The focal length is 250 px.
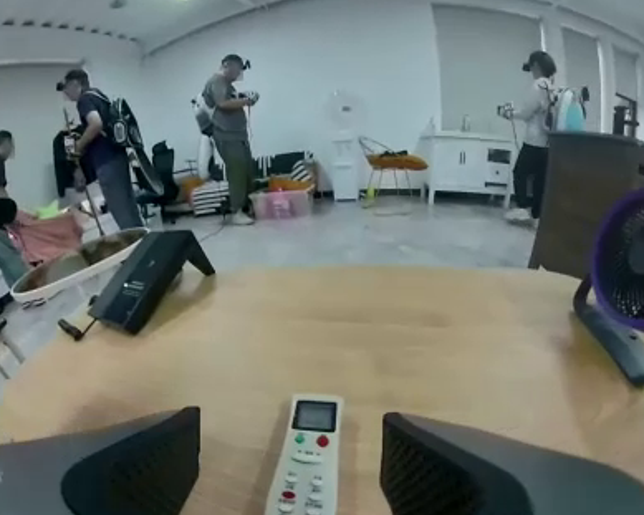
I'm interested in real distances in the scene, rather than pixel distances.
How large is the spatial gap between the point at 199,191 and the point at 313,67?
2.124m

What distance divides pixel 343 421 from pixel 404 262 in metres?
1.371

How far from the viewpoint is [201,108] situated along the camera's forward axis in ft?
6.554

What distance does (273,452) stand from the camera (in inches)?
5.85

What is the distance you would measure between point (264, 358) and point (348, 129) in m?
3.122

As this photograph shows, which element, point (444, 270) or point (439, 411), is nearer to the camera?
point (439, 411)

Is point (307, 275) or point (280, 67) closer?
point (307, 275)

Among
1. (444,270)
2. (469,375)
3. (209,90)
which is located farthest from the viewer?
(209,90)

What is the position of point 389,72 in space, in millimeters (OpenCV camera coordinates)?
(838, -2199, 2672)

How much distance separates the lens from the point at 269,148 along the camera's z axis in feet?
10.669

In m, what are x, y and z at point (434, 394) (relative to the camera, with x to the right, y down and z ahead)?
(0.101, 0.116, 0.191)

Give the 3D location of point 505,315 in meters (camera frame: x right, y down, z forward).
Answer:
(0.236, 0.067, 0.282)

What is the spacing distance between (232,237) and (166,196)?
1844 mm

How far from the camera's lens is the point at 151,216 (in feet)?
9.140

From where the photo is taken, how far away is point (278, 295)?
358mm

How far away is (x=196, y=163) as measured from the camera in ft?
11.153

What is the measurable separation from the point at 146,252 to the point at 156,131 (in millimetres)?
4174

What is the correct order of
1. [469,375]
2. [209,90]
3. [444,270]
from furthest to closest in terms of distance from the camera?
[209,90]
[444,270]
[469,375]

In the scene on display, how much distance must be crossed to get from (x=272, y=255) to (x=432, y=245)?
109.3cm

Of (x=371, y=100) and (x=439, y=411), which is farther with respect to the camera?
(x=371, y=100)

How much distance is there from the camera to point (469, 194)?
306.7 centimetres

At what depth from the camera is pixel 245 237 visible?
2.111 m

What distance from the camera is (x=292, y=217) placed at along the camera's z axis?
2.512 m
